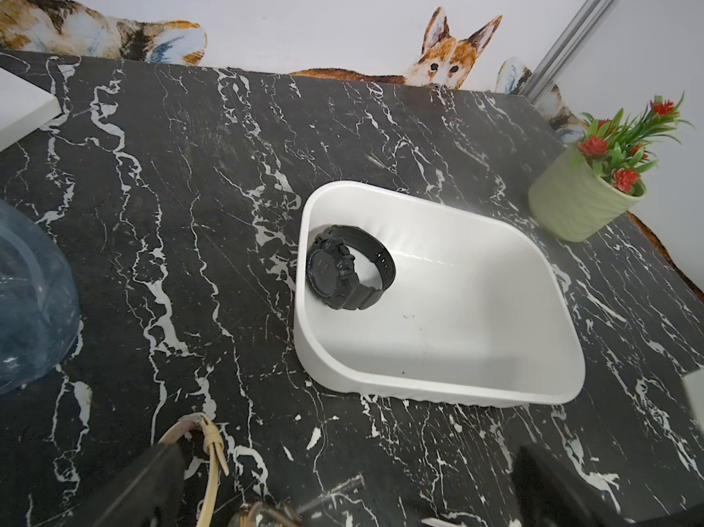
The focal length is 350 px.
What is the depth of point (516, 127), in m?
0.614
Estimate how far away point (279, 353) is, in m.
0.271
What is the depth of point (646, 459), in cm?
33.7
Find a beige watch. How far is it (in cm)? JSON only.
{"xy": [180, 428], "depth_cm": 21.8}
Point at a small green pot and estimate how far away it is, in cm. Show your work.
Position in the image: (575, 202)
Endpoints: (552, 163), (610, 221)
Size in the image = √((610 - 552)² + (221 - 163)²) = 82 px
Real size ≈ 9.7 cm
Depth = focal length · real size / size in the image = 350 · 9.7 / 82 = 41.4 cm
